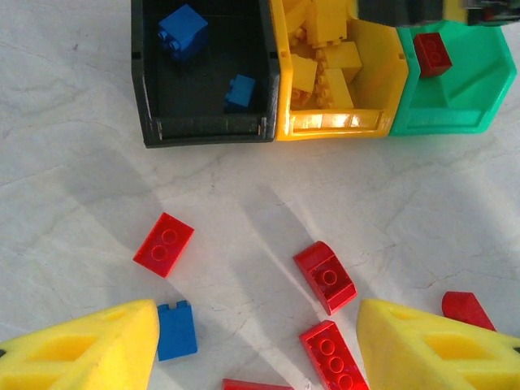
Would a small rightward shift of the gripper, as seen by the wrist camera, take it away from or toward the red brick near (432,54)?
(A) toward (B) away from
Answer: A
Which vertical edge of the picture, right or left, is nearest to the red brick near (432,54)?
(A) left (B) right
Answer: B
